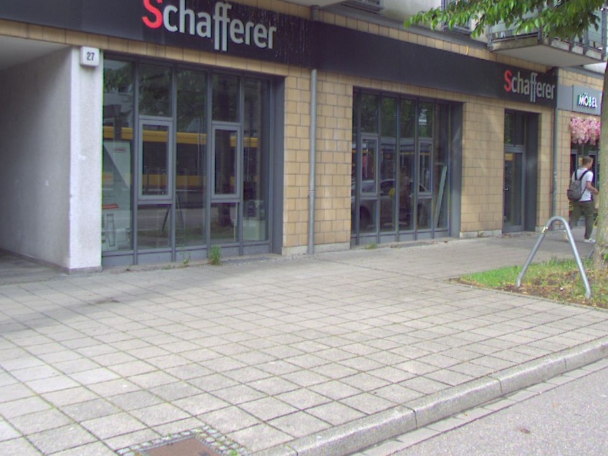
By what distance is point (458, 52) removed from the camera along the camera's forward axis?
13876 millimetres

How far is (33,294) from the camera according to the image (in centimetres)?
734

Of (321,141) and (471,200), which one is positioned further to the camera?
(471,200)

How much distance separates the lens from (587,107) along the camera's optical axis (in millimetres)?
18308

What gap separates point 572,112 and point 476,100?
458 cm

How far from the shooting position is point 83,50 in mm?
8458

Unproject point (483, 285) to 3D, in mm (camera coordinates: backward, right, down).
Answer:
(-8699, 2337, 713)

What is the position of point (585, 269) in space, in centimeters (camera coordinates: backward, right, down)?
(-942, 396, 55)

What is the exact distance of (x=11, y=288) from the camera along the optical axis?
7631 mm

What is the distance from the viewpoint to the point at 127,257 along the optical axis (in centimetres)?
959

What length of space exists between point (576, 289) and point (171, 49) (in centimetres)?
636

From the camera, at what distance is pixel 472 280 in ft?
30.1

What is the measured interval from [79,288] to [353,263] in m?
4.28

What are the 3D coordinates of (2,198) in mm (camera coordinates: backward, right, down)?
(-10659, -5010, -480)

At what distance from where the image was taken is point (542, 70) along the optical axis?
16.5 metres

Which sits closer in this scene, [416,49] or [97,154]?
[97,154]

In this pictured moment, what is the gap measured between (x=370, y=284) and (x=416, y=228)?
761 cm

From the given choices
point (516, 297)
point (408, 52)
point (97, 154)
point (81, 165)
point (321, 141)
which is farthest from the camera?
point (408, 52)

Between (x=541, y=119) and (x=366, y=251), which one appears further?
(x=541, y=119)

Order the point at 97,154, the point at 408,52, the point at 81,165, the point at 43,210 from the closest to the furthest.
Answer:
the point at 81,165 → the point at 43,210 → the point at 97,154 → the point at 408,52

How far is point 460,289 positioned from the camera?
8.42 meters

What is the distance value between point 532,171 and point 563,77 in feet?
8.59

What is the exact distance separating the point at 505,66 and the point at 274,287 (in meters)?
9.88
